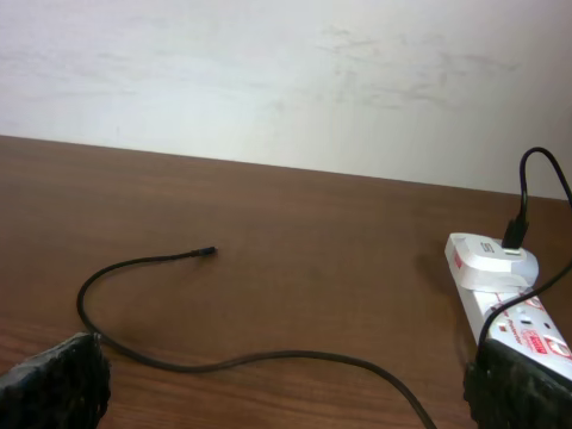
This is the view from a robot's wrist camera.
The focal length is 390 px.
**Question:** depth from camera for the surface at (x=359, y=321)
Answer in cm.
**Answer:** approx. 34 cm

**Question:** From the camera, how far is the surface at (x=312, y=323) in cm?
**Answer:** approx. 33 cm

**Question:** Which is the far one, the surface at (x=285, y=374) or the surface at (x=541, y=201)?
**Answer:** the surface at (x=541, y=201)

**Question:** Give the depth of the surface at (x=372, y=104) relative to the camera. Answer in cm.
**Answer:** approx. 56 cm

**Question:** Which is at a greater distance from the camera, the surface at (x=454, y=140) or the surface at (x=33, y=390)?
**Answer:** the surface at (x=454, y=140)

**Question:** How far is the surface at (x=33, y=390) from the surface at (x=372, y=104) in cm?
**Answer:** approx. 55 cm

